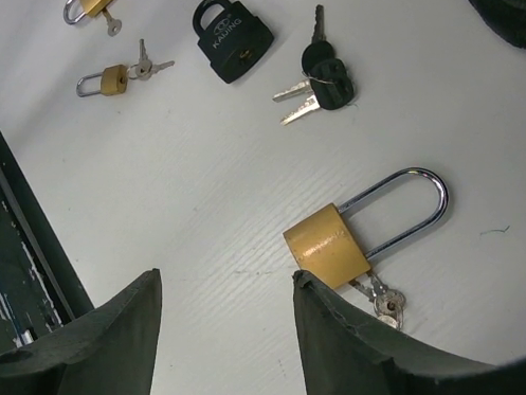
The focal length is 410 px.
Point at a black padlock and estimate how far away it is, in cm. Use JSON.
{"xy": [236, 39], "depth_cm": 34.5}
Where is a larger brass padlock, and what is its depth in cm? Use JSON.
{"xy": [325, 250], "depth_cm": 30.0}
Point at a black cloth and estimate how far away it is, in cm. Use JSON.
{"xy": [525, 7], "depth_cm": 22.1}
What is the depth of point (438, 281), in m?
0.277
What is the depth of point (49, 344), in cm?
8.2
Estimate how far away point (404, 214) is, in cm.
29.2
